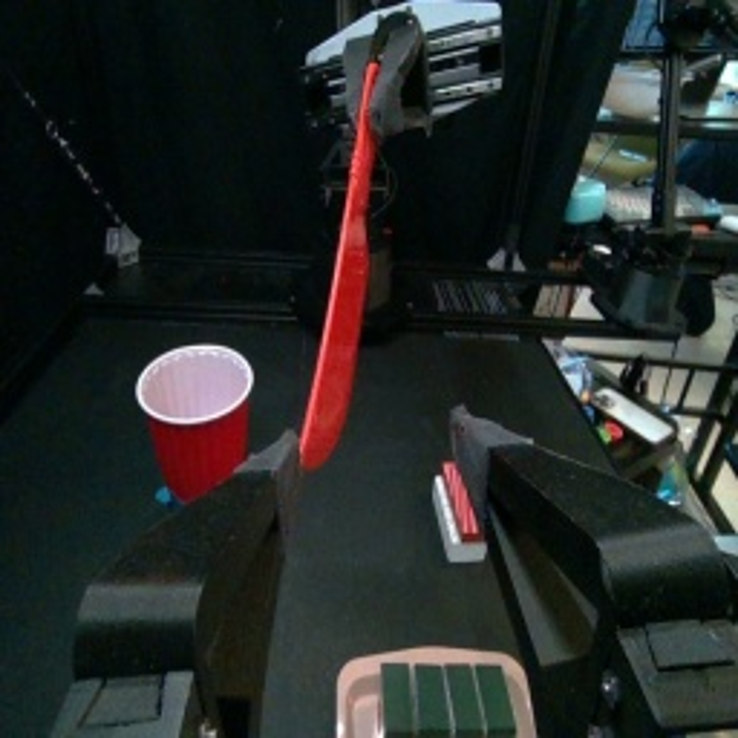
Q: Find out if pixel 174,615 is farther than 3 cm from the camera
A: yes
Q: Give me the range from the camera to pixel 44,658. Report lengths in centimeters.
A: around 35.9 cm
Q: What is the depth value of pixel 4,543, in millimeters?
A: around 428 mm
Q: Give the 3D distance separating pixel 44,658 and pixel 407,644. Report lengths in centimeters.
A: around 29.5 cm
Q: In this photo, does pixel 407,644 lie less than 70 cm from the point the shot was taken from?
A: yes
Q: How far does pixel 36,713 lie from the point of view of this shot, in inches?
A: around 13.1 in
